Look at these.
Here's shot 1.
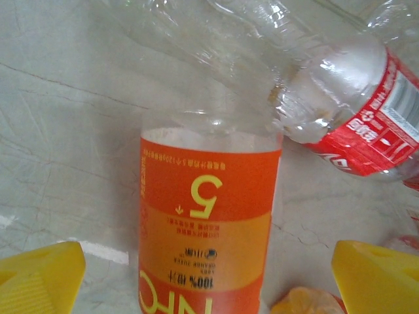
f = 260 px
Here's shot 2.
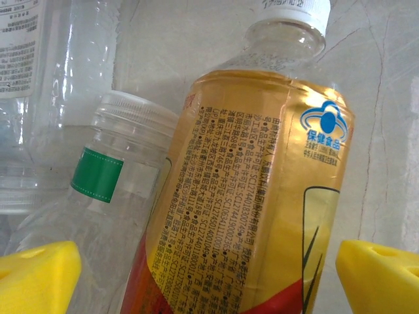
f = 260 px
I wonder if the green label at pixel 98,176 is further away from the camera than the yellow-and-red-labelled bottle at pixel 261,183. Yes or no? Yes
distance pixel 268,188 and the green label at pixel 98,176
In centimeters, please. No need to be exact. 7 cm
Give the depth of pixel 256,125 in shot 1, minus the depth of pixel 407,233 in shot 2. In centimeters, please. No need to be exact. 4 cm
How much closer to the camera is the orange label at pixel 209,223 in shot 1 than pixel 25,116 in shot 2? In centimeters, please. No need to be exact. 3 cm
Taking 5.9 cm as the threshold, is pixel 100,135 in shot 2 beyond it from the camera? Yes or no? Yes
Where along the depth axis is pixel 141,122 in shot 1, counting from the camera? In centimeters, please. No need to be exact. 13 cm
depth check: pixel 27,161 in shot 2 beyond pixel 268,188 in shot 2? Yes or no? Yes
